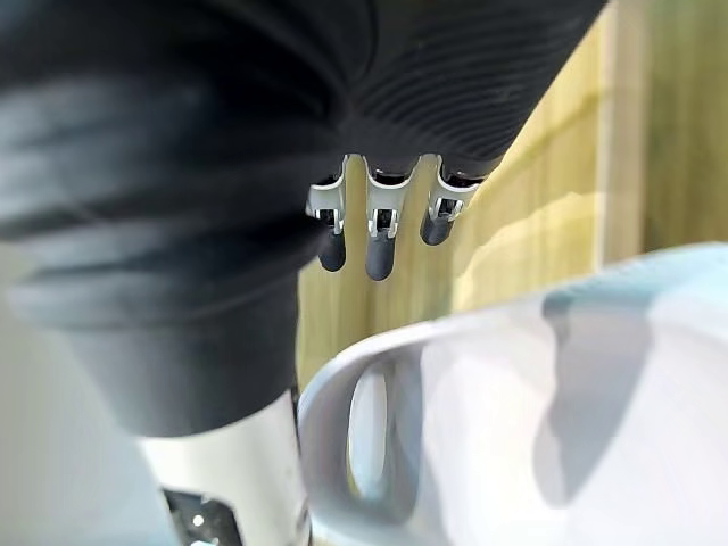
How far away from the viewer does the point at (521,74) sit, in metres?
It's roughly 0.060 metres from the lens.
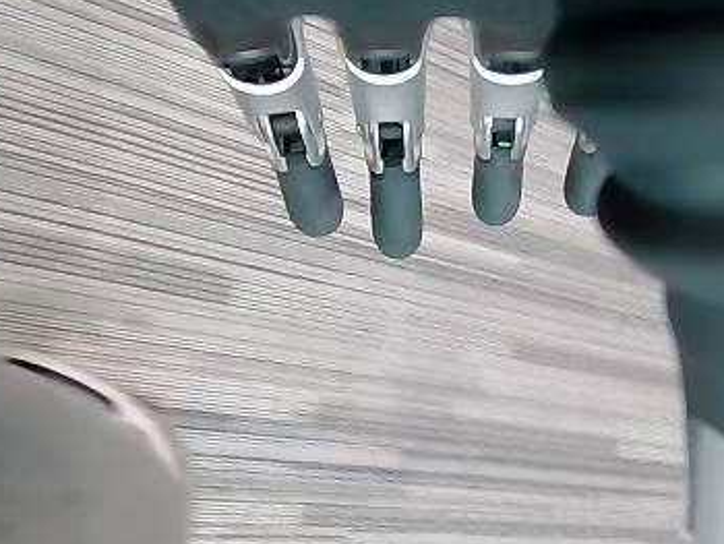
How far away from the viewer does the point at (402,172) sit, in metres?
It's roughly 0.163 metres from the lens.
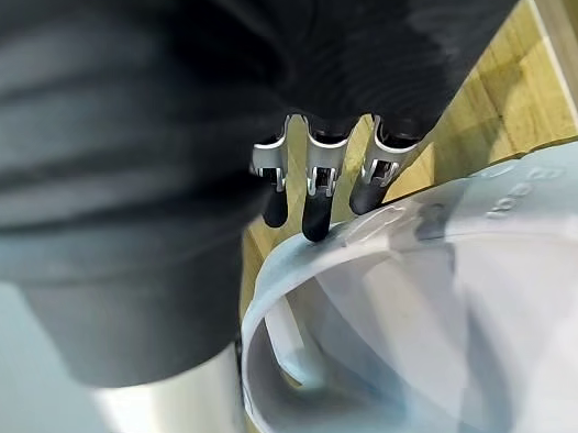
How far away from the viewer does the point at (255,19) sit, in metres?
It's roughly 0.046 metres from the lens.
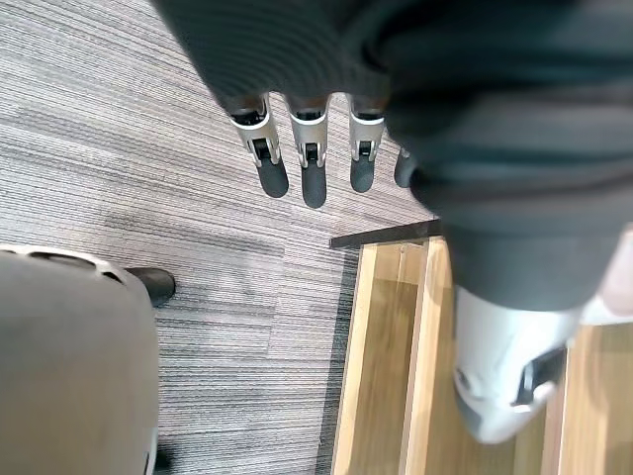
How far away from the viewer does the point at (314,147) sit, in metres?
It's roughly 0.150 metres from the lens.
